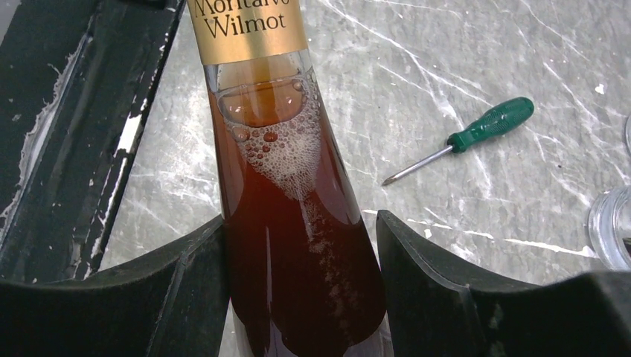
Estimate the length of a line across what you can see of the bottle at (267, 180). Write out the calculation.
Actual size ≈ 4.1 cm
Opposite edges: (220, 187), (344, 169)
Size in the image = √((344 − 220)² + (187 − 169)²) = 125 px
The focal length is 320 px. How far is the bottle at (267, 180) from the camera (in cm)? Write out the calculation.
Distance = focal length × actual size ÷ size in the image = 320 × 4.1 ÷ 125 = 10.5 cm
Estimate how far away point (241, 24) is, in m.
0.078
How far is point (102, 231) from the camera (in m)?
0.245
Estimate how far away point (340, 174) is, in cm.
10.9
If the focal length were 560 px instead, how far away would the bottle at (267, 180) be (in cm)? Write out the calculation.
Distance = focal length × actual size ÷ size in the image = 560 × 4.1 ÷ 125 = 18.4 cm
